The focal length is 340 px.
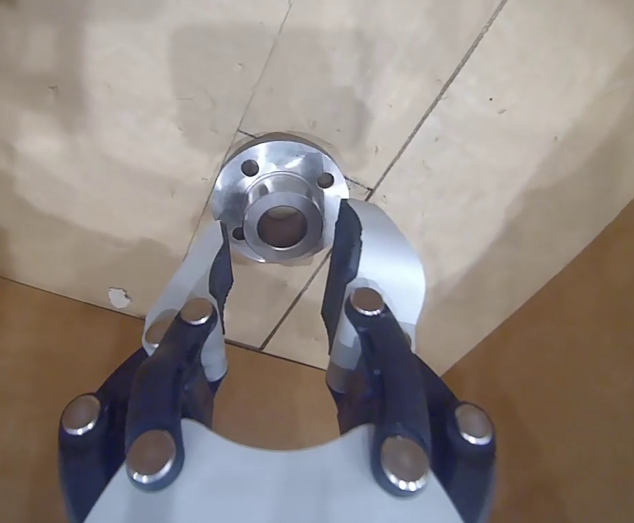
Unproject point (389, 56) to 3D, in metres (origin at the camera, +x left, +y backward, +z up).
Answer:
(-0.024, -0.108, 0.069)

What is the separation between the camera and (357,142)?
0.125 metres

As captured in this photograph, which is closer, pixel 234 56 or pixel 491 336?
pixel 234 56

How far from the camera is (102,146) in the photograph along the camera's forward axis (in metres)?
0.113

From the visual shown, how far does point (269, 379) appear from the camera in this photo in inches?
7.14

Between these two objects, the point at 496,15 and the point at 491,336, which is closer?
the point at 496,15

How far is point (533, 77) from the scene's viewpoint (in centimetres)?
11.8

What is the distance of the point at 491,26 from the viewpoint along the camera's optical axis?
10.6 centimetres

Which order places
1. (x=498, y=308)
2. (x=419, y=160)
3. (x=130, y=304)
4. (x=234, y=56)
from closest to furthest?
(x=234, y=56), (x=419, y=160), (x=130, y=304), (x=498, y=308)

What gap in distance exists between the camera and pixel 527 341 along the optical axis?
18.2cm

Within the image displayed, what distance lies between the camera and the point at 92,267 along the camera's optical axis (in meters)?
0.143

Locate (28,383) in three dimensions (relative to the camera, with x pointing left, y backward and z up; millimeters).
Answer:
(110, -119, -48)

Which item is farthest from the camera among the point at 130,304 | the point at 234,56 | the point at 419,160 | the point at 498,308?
the point at 498,308

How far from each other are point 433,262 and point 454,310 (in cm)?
3.7

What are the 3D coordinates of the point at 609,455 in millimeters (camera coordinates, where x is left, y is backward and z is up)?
(-116, -138, -77)

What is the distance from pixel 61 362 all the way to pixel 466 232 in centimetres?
18.3

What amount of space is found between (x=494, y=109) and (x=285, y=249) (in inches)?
3.73

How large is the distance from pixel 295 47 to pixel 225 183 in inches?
2.11

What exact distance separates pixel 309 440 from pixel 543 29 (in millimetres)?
195

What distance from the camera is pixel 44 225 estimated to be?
128 millimetres

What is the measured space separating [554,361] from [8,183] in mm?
252

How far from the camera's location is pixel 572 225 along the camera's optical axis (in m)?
0.161

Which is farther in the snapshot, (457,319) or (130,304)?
(457,319)
